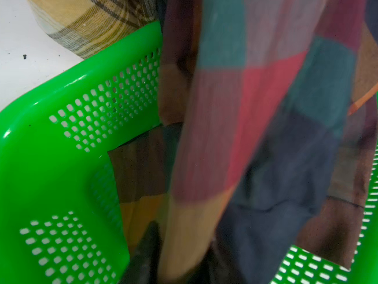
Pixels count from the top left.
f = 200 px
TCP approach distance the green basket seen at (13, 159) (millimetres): 45
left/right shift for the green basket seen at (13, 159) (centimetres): left: 11.6
